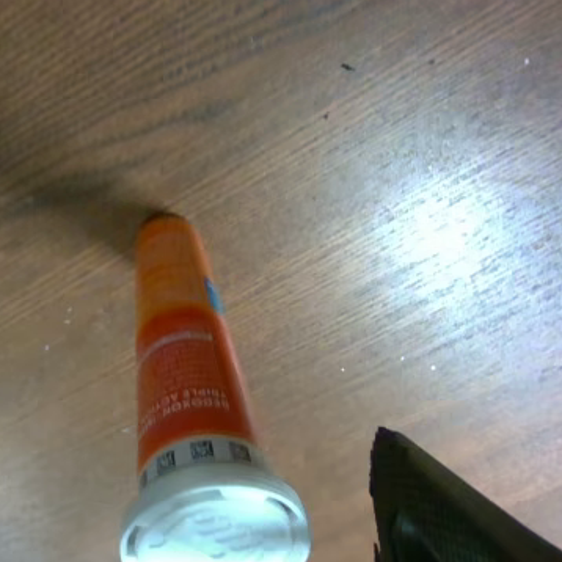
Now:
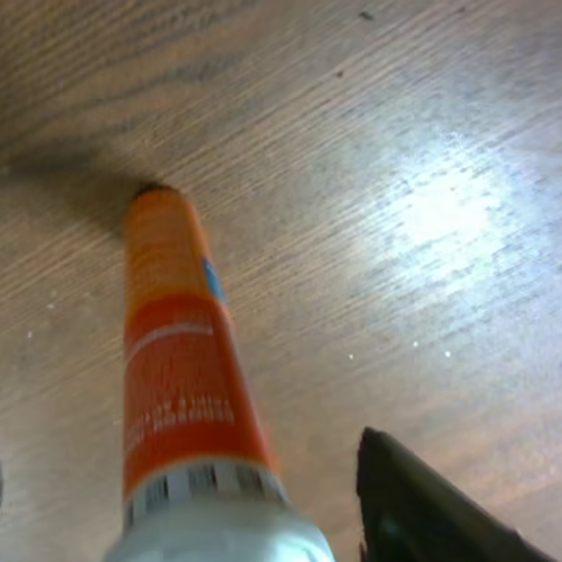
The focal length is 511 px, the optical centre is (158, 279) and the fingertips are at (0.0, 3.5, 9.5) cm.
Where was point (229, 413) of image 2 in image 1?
[226, 403]
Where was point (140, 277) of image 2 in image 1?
[150, 293]
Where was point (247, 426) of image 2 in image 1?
[240, 415]
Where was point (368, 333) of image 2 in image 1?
[357, 348]
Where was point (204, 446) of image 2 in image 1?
[204, 427]
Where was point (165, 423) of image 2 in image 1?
[172, 409]
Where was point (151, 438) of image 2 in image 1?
[161, 421]
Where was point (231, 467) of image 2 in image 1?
[226, 442]
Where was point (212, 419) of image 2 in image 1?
[211, 406]
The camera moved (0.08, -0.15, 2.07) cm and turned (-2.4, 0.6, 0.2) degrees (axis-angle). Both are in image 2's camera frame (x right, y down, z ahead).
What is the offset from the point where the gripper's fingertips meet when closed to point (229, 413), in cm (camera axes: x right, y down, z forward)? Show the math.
Same point in image 1: (226, 403)
Lens distortion: small
Corrected for the turn = (226, 403) rotated by (2.4, -0.6, -0.2) degrees = (220, 380)
Shift in y = 380 - 413 = -33 px
Pixels from centre = 380 - 279 = 101 px
Depth = (focal length * move down - pixels from centre * move ahead) / shift = (511 * (-0.15) - 101 * 2.07) / (-33) = (-76.65 - 209.07) / (-33) = -285.72 / (-33) = 8.7 cm
Right of the camera = (x - centre x) * depth / focal length = (229 - 158) * 8.7 / 511 = 1.2 cm
Down from the camera = (y - centre y) * depth / focal length = (413 - 279) * 8.7 / 511 = 2.3 cm
Offset = (right, down, depth) - fingertips = (1.2, 2.3, 8.7) - (0.0, 3.5, 9.5) = (1.2, -1.2, -0.8) cm
Would closing now pinch that exact spot? maybe
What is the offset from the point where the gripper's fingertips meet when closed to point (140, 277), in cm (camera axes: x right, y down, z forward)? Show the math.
Same point in image 1: (150, 293)
Lens distortion: small
Corrected for the turn = (150, 293) rotated by (2.4, -0.6, -0.2) degrees = (145, 272)
Shift in x = 145 - 140 = 5 px, too small to triangulate
Depth by eye ≈ 13.8 cm
Right of the camera = (x - centre x) * depth / focal length = (140 - 158) * 13.8 / 511 = -0.5 cm
Down from the camera = (y - centre y) * depth / focal length = (277 - 279) * 13.8 / 511 = -0.1 cm
Offset = (right, down, depth) - fingertips = (-0.5, -0.1, 13.8) - (0.0, 3.5, 9.5) = (-0.5, -3.6, 4.3) cm
Would closing now pinch that exact spot? no
